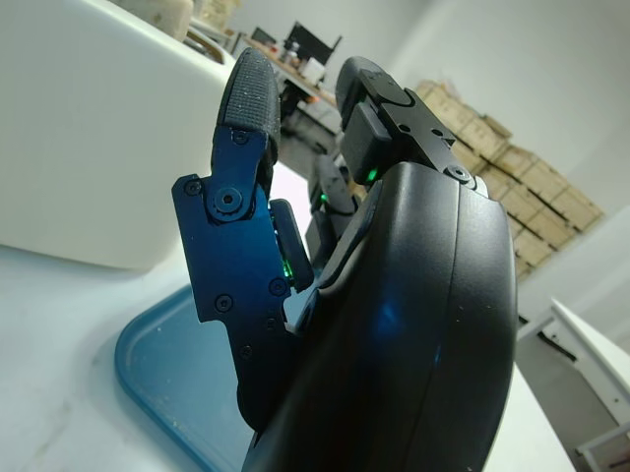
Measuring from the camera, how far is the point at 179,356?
7.94 inches

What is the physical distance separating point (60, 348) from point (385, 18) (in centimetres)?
403.2

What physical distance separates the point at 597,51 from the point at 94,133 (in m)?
4.091

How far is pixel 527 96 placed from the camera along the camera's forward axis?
2984mm

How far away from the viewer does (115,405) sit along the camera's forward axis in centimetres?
16.2

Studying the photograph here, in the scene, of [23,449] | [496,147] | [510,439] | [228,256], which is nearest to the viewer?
[228,256]

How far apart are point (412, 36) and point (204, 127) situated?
386.2cm

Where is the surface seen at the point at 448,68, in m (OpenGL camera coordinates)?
(1.518, 1.763, -3.167)

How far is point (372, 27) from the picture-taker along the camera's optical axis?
3278mm

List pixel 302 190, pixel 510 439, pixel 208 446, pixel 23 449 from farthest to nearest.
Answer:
1. pixel 302 190
2. pixel 510 439
3. pixel 208 446
4. pixel 23 449

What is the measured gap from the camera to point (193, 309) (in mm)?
238

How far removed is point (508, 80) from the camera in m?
3.008

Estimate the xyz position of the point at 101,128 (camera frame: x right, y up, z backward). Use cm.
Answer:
(-10.8, 5.5, -15.5)

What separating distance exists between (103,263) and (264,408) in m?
0.196

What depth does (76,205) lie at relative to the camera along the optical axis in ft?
0.586

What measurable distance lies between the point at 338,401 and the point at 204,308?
0.119ft

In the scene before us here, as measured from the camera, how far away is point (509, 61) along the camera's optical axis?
9.733 ft

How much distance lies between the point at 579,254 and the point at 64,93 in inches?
154.69

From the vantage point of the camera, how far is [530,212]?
113.49 inches

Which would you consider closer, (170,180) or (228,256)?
(228,256)

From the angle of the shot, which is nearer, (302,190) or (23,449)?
(23,449)

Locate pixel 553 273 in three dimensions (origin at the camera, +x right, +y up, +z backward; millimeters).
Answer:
(2536, -425, -3019)
